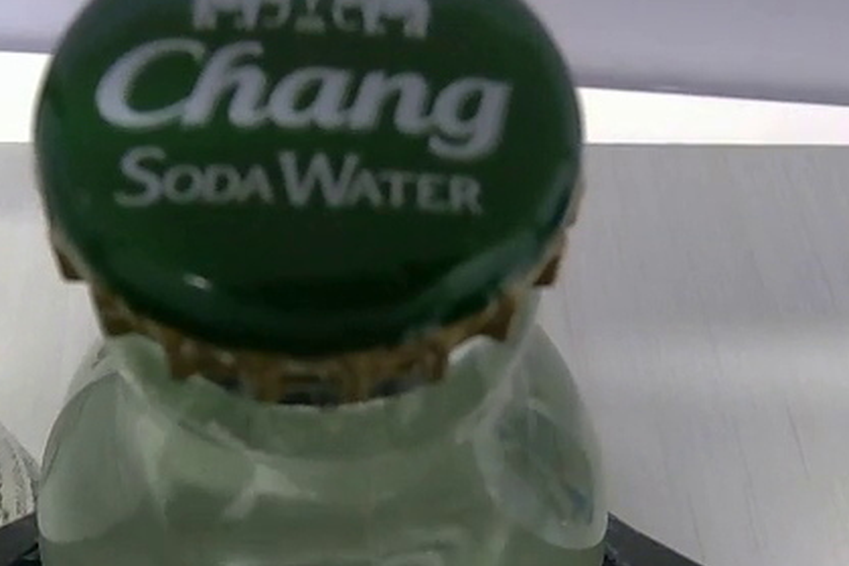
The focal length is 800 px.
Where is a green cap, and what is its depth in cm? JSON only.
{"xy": [309, 134], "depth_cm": 5.6}
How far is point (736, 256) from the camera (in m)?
0.243
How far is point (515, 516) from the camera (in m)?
0.083
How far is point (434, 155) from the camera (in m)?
0.056
